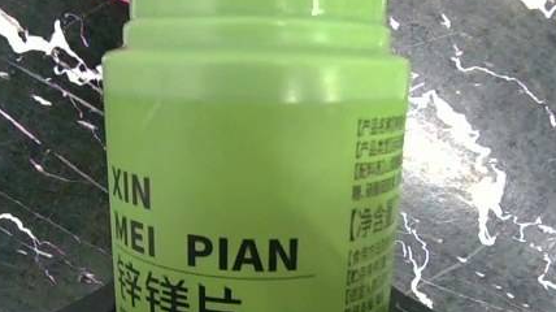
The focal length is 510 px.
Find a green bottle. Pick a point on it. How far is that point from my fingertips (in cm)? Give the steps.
Where the fingertips would meet: pixel (252, 263), depth ≈ 14.9 cm
Green bottle: pixel (255, 82), depth ≈ 6.1 cm
Ahead = object depth − fingertip depth = 6.1 − 14.9 = -8.8 cm
Right of the fingertips ≈ 0.1 cm
Down from the fingertips ≈ -3.3 cm
Distance = √(ahead² + right² + down²) = √((-8.8)² + 0.1² + (-3.3)²) = 9.4 cm
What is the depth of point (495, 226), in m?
0.15
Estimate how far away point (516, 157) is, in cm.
14.8
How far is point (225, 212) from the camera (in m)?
0.07
